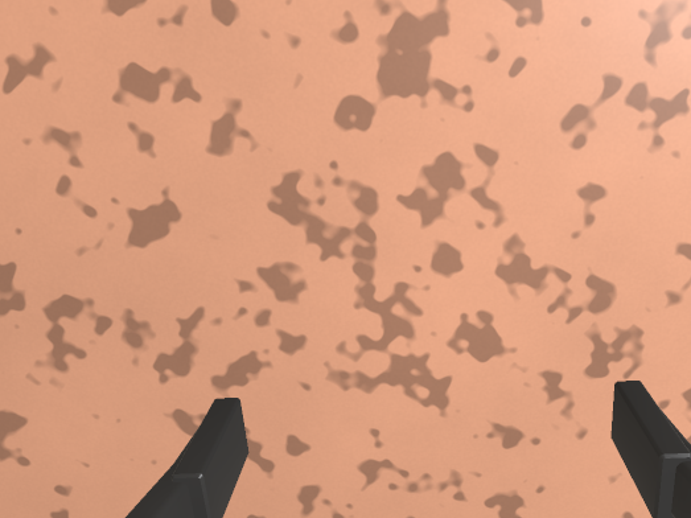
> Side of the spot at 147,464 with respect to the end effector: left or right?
Left.
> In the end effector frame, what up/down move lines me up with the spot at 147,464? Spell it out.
Down by one inch.
